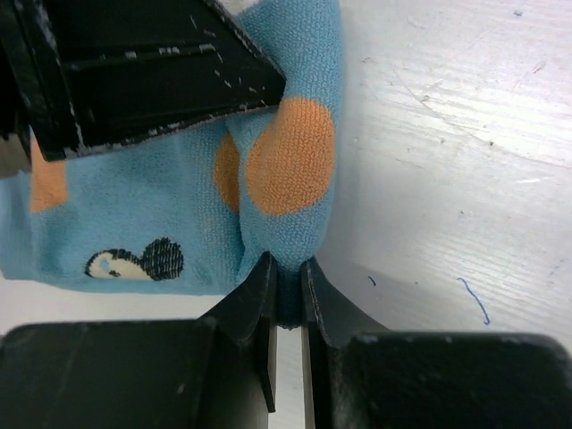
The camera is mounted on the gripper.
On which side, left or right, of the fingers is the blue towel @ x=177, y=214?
left

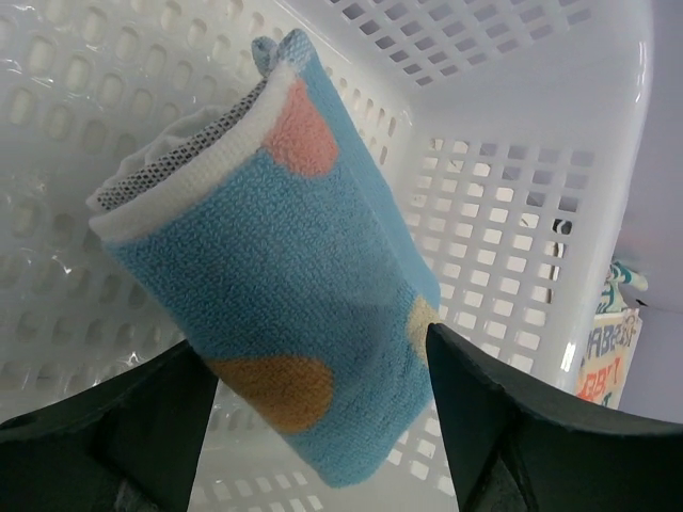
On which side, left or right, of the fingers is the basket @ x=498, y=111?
right

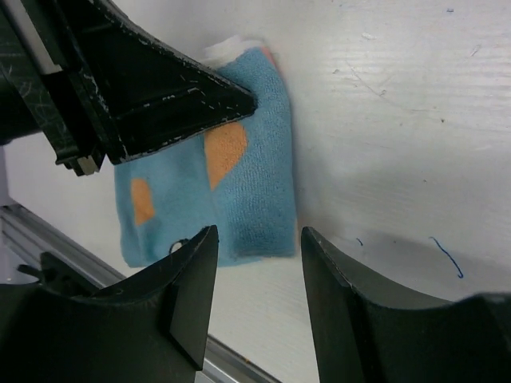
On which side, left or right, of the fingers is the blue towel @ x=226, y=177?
left

